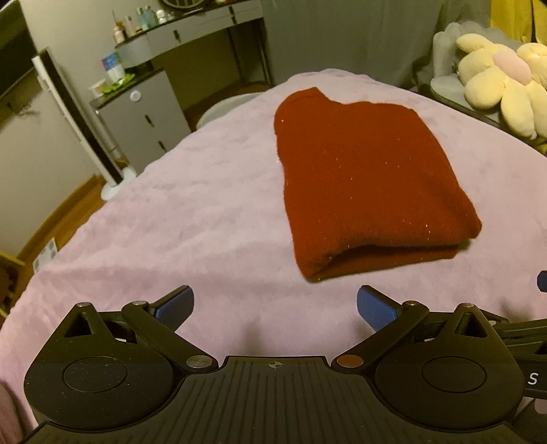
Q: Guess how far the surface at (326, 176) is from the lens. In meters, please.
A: It's 0.243 meters away.
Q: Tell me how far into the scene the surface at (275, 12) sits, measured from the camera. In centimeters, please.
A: Depth: 115.5 centimeters.
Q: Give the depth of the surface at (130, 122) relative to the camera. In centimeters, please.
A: It's 105.1 centimeters away.
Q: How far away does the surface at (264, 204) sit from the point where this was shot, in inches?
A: The camera is 13.2 inches from the surface at (264, 204).
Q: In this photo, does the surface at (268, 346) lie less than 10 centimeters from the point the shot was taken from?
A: no
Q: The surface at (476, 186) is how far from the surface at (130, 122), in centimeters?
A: Around 135.3 centimeters.
